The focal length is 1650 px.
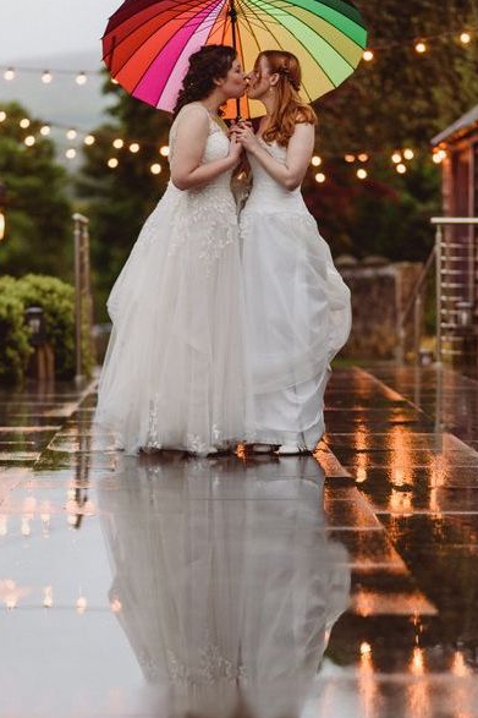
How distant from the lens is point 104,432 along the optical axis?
9498 mm

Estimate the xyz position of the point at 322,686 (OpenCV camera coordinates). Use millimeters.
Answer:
(205, 808, 4084)

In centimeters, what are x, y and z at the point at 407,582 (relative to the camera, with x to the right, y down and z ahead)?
(54, 71, 527)

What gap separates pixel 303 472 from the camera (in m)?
7.75

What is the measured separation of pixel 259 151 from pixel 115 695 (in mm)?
4714

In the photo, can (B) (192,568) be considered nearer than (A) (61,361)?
Yes

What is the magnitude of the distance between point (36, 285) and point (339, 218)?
19968 millimetres

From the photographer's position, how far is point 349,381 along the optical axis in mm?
13639

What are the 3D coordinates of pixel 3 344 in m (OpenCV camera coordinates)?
(-2.09, -0.13, 14.67)

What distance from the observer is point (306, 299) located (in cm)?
852

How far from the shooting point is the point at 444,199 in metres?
26.3

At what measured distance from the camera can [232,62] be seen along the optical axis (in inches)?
329

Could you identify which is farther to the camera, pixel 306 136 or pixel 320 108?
pixel 320 108

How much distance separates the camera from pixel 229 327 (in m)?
8.39

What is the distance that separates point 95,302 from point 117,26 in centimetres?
4328

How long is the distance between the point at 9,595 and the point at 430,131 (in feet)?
96.3

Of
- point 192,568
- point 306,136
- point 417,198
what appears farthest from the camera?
point 417,198

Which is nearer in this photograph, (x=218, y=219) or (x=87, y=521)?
(x=87, y=521)

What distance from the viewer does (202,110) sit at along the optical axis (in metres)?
8.30

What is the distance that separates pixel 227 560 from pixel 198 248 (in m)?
3.09

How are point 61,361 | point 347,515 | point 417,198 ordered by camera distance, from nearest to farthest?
point 347,515 → point 61,361 → point 417,198

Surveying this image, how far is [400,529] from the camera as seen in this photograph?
625 cm

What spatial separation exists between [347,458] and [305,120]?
5.72 ft
